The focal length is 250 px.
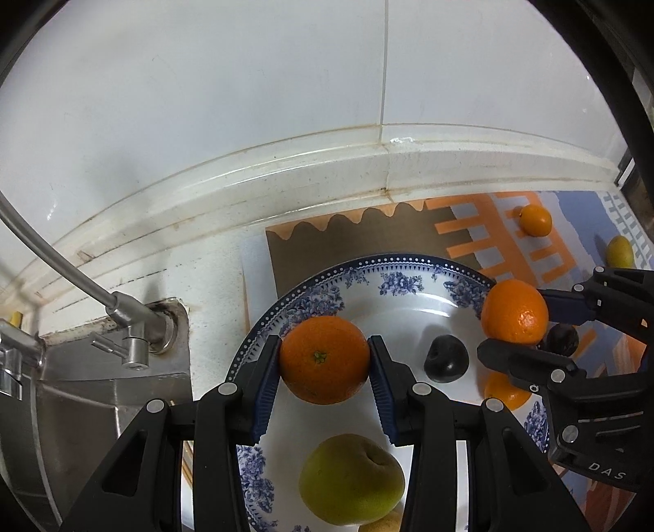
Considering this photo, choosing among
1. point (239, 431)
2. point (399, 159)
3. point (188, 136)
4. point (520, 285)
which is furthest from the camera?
point (399, 159)

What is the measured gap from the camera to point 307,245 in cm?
18.1

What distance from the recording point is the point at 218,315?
6.56 inches

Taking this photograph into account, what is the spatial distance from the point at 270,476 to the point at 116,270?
0.234 metres

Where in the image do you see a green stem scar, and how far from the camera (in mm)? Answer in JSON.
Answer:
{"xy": [319, 357], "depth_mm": 94}

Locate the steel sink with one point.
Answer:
(102,389)

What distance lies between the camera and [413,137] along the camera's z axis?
18.0cm

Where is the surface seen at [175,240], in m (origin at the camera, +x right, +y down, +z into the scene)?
(-0.132, -0.033, 0.196)

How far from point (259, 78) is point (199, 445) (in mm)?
182

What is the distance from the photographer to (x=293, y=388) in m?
0.098

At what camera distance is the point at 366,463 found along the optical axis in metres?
0.082

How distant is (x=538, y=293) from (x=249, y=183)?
0.203 metres

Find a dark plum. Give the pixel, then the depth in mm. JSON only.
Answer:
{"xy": [446, 359], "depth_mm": 117}

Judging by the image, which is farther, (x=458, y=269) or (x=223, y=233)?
(x=223, y=233)

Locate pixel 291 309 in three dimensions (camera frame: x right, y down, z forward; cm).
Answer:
(-1.9, 1.9, 15.0)

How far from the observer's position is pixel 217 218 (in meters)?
0.192

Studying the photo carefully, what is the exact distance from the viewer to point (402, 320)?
0.489 ft

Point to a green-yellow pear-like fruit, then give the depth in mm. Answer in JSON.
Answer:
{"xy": [352, 479], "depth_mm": 75}

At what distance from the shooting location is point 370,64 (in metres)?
0.121

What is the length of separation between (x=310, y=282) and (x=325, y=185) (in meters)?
0.086

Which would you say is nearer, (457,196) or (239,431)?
(239,431)
